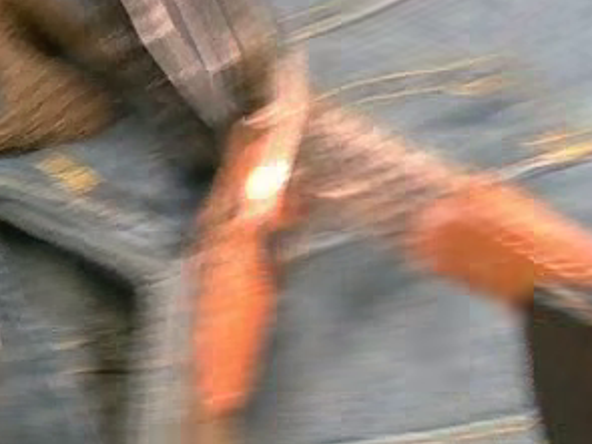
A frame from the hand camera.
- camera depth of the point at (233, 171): 15.9 cm
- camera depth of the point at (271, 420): 17.2 cm
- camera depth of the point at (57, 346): 15.7 cm
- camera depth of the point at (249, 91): 17.1 cm
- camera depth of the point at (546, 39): 27.9 cm
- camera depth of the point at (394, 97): 24.5 cm
